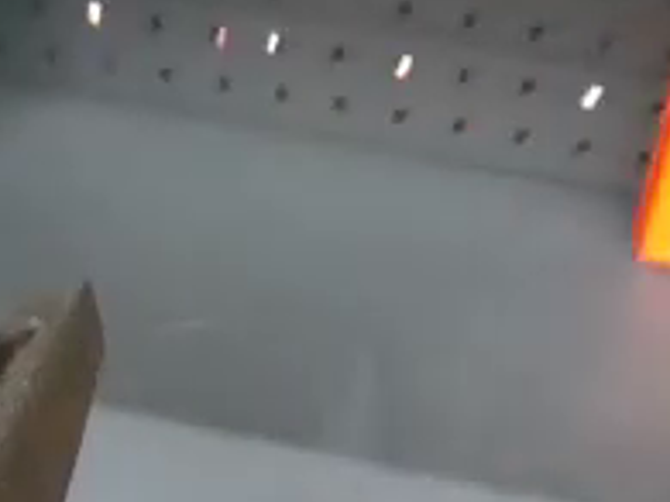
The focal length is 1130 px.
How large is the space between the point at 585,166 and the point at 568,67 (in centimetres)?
5.1

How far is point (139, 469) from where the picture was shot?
0.39 meters

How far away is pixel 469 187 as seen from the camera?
498mm

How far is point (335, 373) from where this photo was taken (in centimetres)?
42.2

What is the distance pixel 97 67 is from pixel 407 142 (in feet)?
0.47

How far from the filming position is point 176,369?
0.42m

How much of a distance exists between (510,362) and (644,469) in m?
0.07

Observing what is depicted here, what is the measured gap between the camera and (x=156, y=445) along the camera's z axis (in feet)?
1.31

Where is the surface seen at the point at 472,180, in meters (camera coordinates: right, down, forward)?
(0.063, -0.031, 0.502)

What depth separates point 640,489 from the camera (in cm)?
38.1

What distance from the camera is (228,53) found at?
50.6 centimetres

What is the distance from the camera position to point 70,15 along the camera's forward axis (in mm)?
516

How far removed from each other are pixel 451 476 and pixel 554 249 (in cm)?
12.6

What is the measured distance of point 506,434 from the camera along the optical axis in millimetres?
398

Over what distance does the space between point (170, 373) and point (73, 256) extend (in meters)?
0.08

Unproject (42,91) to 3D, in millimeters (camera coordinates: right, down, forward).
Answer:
(-133, -73, 548)

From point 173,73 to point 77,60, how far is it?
1.80 inches

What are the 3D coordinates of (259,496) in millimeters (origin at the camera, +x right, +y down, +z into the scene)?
(-25, 84, 383)
